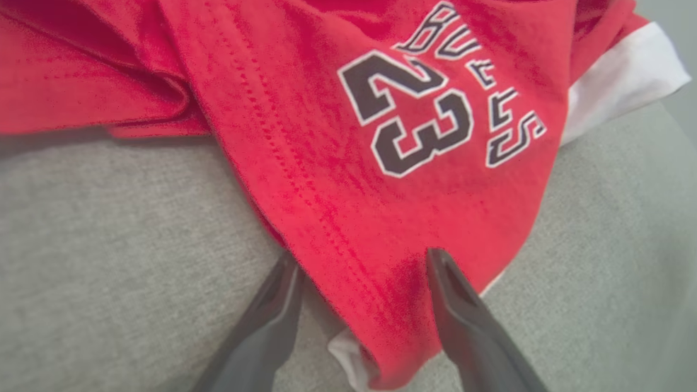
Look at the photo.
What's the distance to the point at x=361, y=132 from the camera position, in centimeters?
It's roughly 10.0 centimeters from the lens.

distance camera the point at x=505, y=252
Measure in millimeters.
Maybe 122 millimeters.

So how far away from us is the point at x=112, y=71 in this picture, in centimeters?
It's 9.7 centimeters away.

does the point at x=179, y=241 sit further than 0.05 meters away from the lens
Yep

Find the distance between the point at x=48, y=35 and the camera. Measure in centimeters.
9.0 centimeters or so.

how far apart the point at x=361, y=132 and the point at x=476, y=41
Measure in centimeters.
Best guess: 5.3 centimeters.

